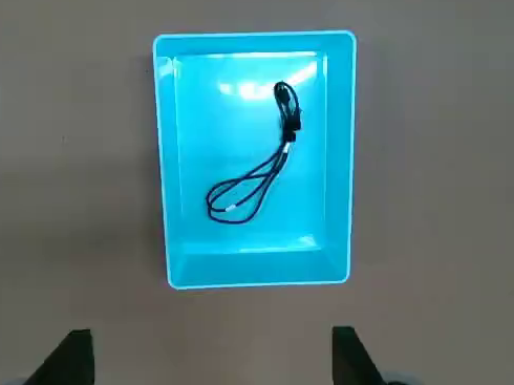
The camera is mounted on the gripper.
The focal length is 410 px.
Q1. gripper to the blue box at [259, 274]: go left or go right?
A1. right

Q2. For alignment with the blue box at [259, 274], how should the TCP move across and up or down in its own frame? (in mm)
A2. 37 millimetres right / 114 millimetres down

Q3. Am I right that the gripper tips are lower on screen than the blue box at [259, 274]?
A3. yes

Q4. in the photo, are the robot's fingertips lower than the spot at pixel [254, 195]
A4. yes

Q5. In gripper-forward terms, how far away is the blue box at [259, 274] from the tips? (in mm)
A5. around 406 millimetres

